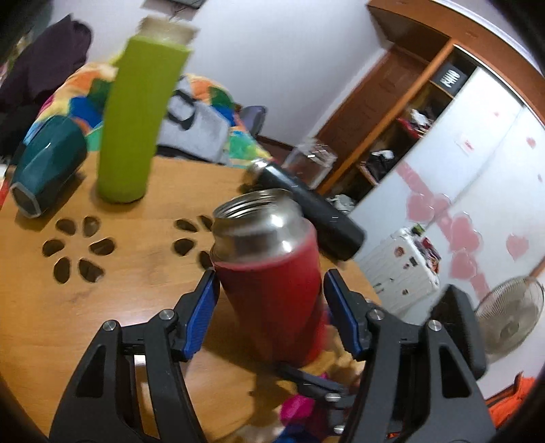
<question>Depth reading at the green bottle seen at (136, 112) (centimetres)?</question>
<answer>12.9 cm</answer>
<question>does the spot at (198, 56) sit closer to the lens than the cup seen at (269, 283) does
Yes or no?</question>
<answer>no</answer>
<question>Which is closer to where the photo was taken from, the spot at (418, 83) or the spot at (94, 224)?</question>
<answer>the spot at (94, 224)</answer>
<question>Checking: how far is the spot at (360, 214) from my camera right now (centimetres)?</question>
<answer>148.7 cm</answer>
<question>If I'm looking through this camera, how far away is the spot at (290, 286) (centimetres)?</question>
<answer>9.4 cm</answer>
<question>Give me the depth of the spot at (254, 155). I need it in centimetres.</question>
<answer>62.1 cm</answer>
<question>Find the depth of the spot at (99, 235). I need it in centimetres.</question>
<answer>14.2 cm</answer>
